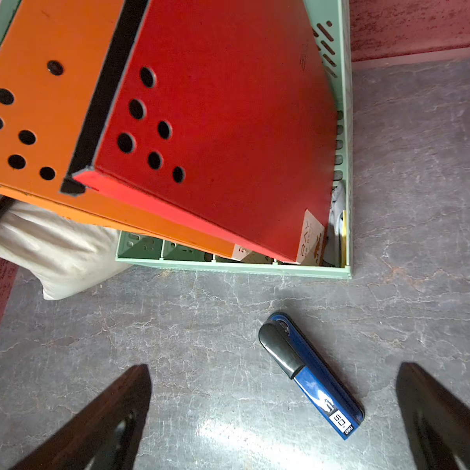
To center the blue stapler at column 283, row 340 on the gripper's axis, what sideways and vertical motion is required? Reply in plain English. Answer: It's 15 mm right and 160 mm down.
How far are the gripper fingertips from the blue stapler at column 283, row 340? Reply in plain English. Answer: Around 228 mm to the blue stapler.
